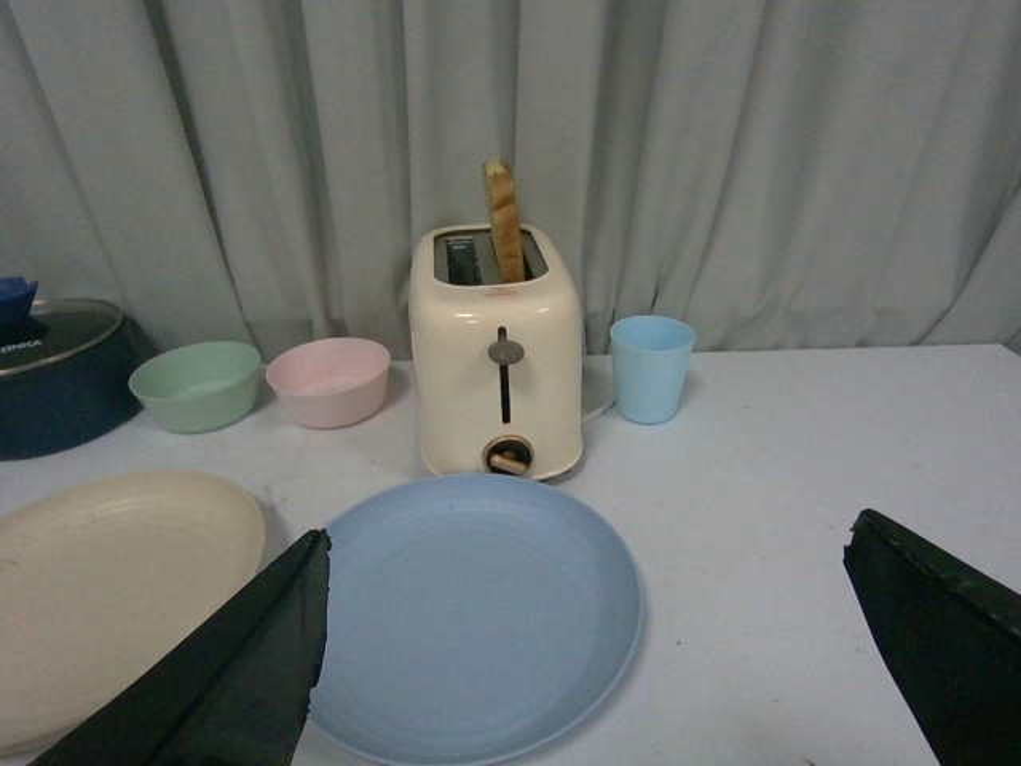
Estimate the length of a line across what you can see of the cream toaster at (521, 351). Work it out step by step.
Real size ≈ 12.6 cm
Opposite edges: (412, 351), (581, 351)
Size in pixels = 581 - 412 = 169 px
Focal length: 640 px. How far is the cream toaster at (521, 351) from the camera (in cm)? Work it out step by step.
Depth = focal length · real size / size in pixels = 640 · 12.6 / 169 = 47.7 cm
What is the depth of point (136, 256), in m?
0.610
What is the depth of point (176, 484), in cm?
49.8
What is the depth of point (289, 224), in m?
0.602
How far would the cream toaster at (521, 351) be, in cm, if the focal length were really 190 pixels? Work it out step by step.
Depth = focal length · real size / size in pixels = 190 · 12.6 / 169 = 14.2 cm
